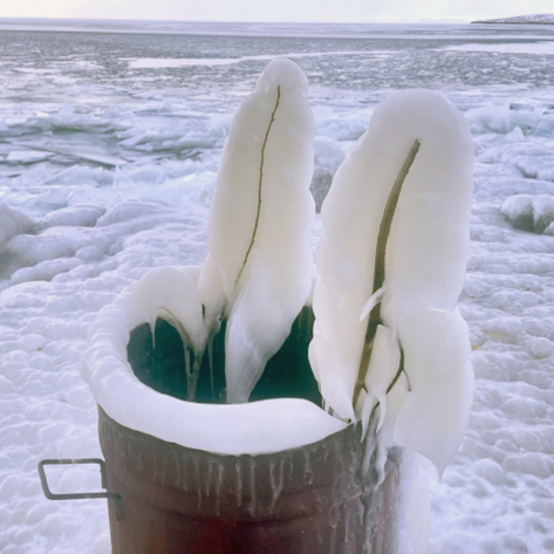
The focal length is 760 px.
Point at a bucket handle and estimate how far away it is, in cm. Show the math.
Position in the image: (79, 494)
Edge pixels: (39, 469), (121, 499)
Apparent span = √((121 − 39)² + (499 − 469)²) = 87 px
Actual span ≈ 15.6 cm
Distance = focal length × actual span / apparent span = 760 × 15.6 / 87 = 136.3 cm
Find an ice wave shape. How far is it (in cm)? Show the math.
Position in the image: (408, 275)
Edge pixels: (394, 444), (404, 93)
Apparent span = √((404 − 394)² + (444 − 93)²) = 351 px
Actual span ≈ 54.6 cm
Distance = focal length × actual span / apparent span = 760 × 54.6 / 351 = 118.2 cm
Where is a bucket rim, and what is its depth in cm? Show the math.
Position in the image: (190, 415)
Edge pixels: (82, 356), (319, 440)
Apparent span = √((319 − 82)² + (440 − 356)²) = 251 px
Actual span ≈ 40.5 cm
Distance = focal length × actual span / apparent span = 760 × 40.5 / 251 = 122.6 cm
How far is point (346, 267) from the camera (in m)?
1.197
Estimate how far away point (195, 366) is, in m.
1.654
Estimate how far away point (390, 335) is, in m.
1.215
